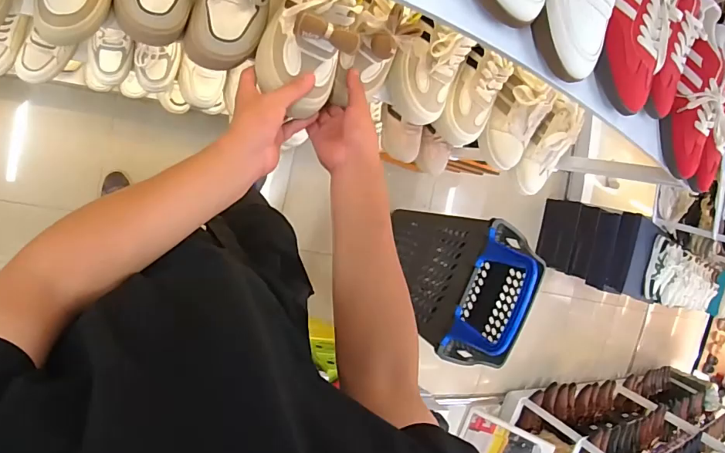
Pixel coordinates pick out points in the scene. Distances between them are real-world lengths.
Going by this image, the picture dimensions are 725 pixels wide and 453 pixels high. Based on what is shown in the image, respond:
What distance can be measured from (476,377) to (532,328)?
0.654 meters

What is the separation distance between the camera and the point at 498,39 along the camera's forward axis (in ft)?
1.228

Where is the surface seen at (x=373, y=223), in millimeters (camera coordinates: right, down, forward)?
(13, -4, 538)

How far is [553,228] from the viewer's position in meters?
2.194

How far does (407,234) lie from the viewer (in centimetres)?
162.1

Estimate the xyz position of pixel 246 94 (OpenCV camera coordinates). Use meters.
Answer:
(-0.124, -0.149, 0.512)

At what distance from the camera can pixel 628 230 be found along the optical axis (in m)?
1.792

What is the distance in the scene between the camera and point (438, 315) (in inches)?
48.22

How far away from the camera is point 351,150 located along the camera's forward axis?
558 mm

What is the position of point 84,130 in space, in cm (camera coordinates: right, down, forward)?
(-81.0, -30.0, 123.3)

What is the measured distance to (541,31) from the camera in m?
0.384

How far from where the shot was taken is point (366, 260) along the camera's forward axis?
525 millimetres

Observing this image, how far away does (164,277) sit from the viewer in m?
0.386

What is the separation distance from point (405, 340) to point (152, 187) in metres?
0.301
